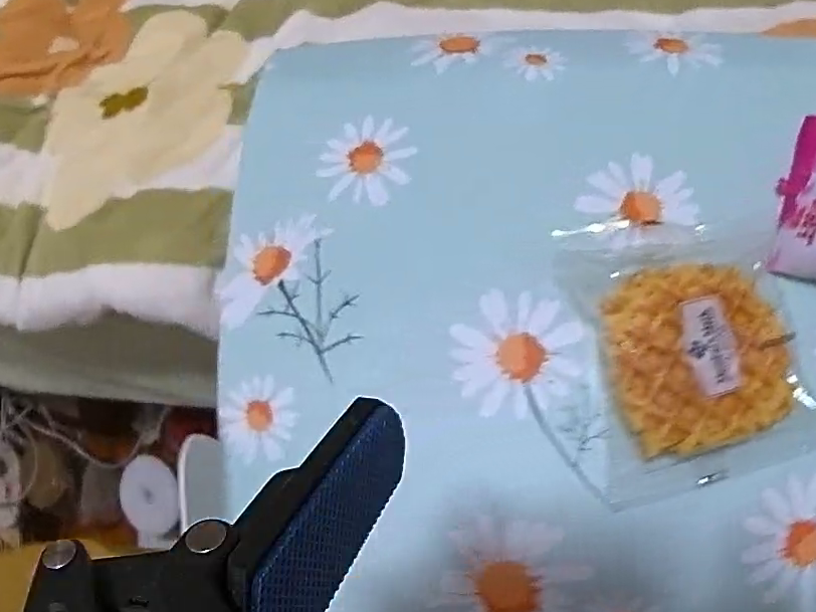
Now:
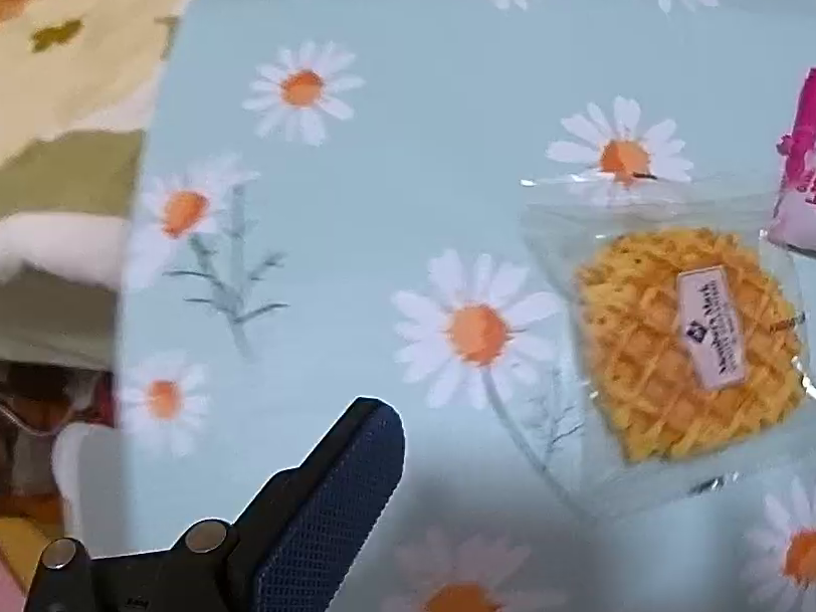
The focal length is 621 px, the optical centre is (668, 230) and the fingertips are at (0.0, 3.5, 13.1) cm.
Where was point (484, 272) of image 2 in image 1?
[525, 306]
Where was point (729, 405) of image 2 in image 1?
[727, 410]
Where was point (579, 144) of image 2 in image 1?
[601, 196]
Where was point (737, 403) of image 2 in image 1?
[734, 408]
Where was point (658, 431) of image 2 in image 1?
[667, 432]
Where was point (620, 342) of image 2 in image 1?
[634, 360]
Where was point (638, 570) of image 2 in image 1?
[653, 551]
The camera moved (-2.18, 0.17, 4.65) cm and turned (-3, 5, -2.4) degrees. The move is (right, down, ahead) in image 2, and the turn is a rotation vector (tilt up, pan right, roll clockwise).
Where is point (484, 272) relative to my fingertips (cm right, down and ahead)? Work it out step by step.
Match in image 1: (525, 306)
Lens distortion: too large to triangulate
Estimated depth ≈ 22.3 cm
Right of the camera ≈ -6.8 cm
Down from the camera ≈ 1.6 cm
From the fingertips = (right, down, depth) - fingertips = (-6.8, 1.6, 22.3) - (0.0, 3.5, 13.1) = (-6.8, -1.9, 9.2) cm
Would the fingertips close on that exact spot? no
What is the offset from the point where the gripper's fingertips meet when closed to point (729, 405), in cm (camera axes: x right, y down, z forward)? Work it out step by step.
Match in image 1: (727, 410)
Lens distortion: small
With the camera's turn undone = (727, 410) rotated by (3, -5, 2.4) degrees = (665, 376)
Parallax in x = 665 - 729 = -64 px
Pixels from centre = 665 - 668 = -3 px
Depth = (focal length · move right - pixels from centre · move ahead) / parallax = (621 · (-2.18) - (-3) · 4.65) / (-64) = (-1353.78 - (-13.95)) / (-64) = -1339.83 / (-64) = 20.9 cm
Right of the camera ≈ 2.1 cm
Down from the camera ≈ 6.1 cm
From the fingertips = (right, down, depth) - fingertips = (2.1, 6.1, 20.9) - (0.0, 3.5, 13.1) = (2.1, 2.6, 7.8) cm
Would the fingertips close on that exact spot? no
